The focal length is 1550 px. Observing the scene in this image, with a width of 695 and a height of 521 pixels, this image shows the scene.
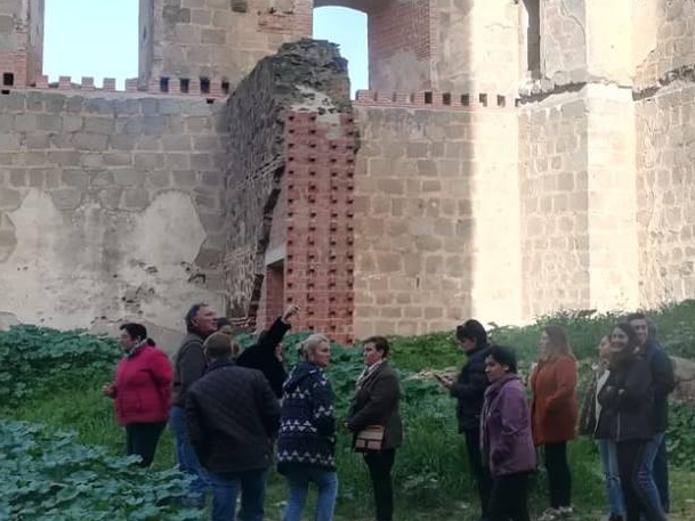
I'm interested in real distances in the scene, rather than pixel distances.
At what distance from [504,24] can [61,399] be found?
8.93 metres

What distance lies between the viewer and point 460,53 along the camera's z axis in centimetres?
2039

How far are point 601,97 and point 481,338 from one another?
10.4 metres

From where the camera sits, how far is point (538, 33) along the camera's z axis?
2027 centimetres

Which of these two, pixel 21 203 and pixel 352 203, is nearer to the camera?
pixel 352 203

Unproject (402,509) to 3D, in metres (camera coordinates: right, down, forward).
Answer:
(0.34, 1.53, 9.66)

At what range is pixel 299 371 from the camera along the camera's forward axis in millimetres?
8588

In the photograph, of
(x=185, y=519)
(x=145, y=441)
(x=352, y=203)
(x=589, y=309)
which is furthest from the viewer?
(x=589, y=309)

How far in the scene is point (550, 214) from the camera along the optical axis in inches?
763

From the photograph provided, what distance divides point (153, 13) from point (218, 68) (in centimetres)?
105

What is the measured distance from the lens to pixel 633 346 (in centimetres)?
850

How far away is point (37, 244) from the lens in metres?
19.0

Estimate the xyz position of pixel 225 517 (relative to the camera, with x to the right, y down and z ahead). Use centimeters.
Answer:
(-60, 129, 803)

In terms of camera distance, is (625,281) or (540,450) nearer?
(540,450)

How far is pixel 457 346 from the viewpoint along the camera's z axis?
652 inches

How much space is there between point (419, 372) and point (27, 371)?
3.73 meters

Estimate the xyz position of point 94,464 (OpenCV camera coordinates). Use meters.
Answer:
(-1.33, 1.08, 8.53)

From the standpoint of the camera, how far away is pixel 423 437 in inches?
414

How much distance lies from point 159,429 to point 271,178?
22.3 ft

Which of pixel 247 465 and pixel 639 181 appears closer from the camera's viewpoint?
pixel 247 465

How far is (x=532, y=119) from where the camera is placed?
19840 mm

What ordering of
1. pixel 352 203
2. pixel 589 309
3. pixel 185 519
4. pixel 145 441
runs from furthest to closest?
pixel 589 309
pixel 352 203
pixel 145 441
pixel 185 519

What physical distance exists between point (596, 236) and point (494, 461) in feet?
37.5
